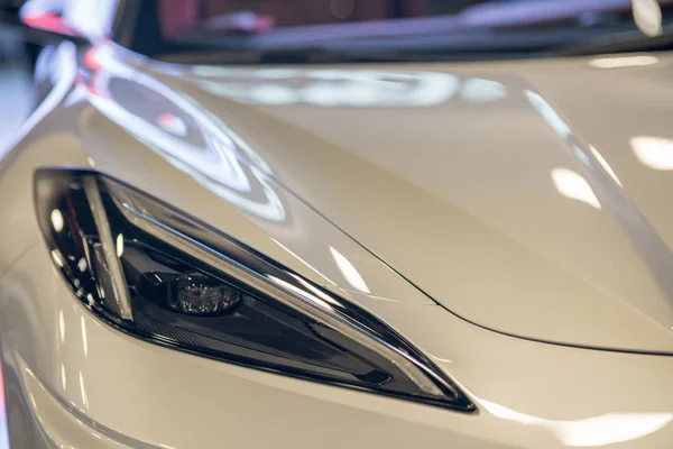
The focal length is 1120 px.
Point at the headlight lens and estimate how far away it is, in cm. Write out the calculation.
Position in the image: (218, 293)
Opposite edges: (36, 202), (473, 408)
Span in the image = sqrt((473 - 36)^2 + (408 - 202)^2) = 483 px
Real span: about 52.0 cm
Depth = focal length * real span / span in the image = 1120 * 52.0 / 483 = 120.6 cm
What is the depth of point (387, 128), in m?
1.402
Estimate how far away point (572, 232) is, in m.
1.226
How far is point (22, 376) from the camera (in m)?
1.234
